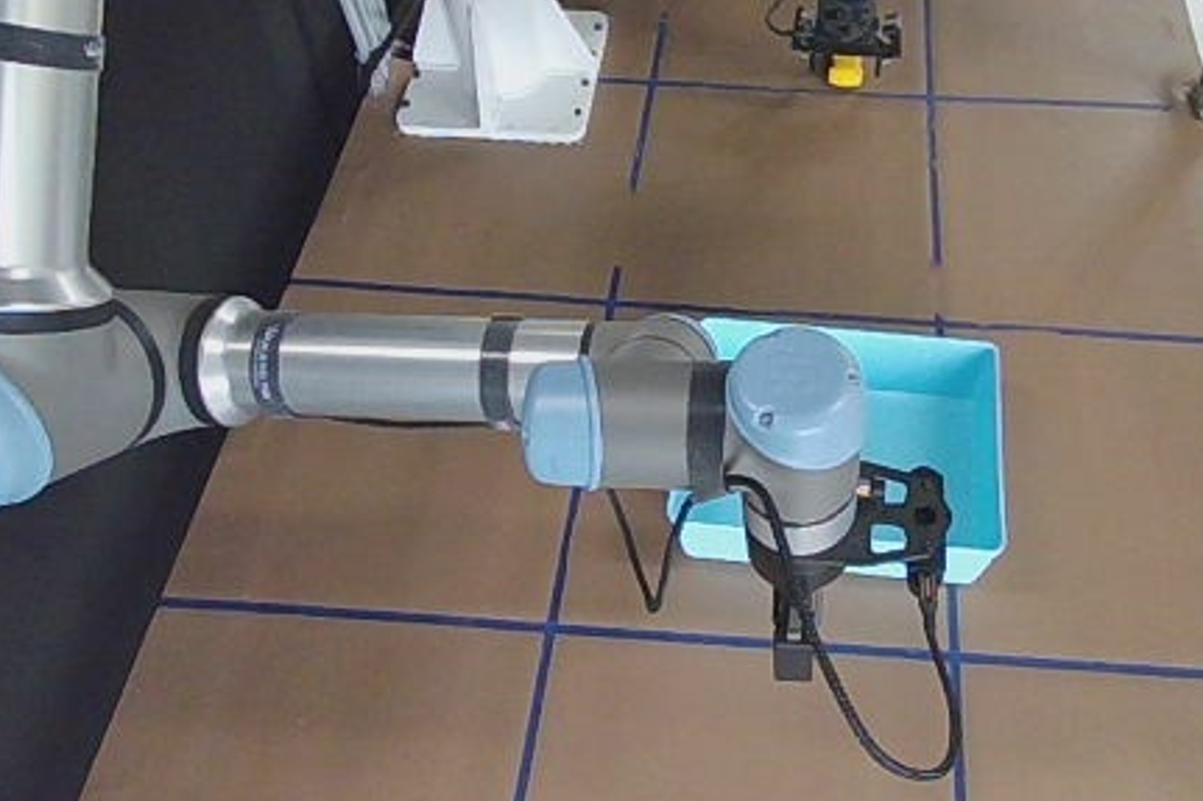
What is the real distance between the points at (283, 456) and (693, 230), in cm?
55.0
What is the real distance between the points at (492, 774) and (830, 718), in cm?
31.7
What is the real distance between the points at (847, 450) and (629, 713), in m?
0.53
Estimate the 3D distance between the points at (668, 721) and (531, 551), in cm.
22.7
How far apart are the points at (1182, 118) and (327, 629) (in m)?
1.26
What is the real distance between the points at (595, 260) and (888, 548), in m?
0.73
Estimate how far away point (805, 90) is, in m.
1.47
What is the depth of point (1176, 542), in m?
1.08
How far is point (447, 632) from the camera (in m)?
1.02
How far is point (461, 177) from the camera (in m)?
1.37
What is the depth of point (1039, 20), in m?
1.57
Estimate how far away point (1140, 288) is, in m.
1.27
